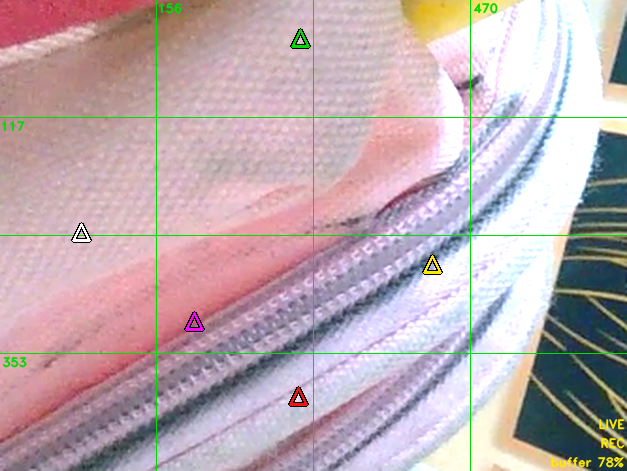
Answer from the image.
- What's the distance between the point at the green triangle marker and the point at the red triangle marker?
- ~4 centimeters
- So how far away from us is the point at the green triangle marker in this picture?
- It's about 6 centimeters away.
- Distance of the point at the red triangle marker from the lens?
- Roughly 8 centimeters.
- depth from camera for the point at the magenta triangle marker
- Roughly 8 centimeters.
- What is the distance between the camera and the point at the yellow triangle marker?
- Roughly 8 centimeters from the viewpoint.
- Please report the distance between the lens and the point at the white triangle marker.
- Roughly 7 centimeters from the viewpoint.
